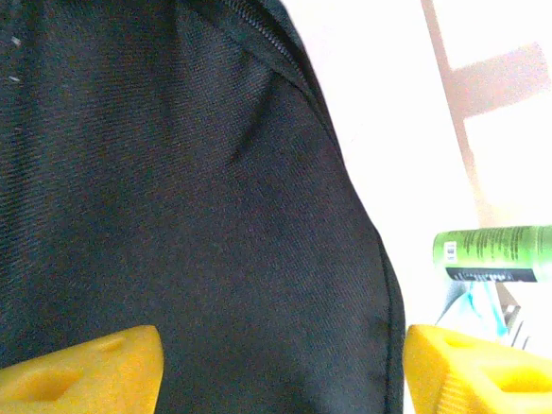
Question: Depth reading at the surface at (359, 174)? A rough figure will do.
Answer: 12 inches from the camera.

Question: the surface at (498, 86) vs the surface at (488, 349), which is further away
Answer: The surface at (498, 86), by depth.

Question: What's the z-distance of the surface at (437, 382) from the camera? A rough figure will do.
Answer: 3 inches, roughly.

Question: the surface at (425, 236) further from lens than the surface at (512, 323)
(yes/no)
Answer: No.

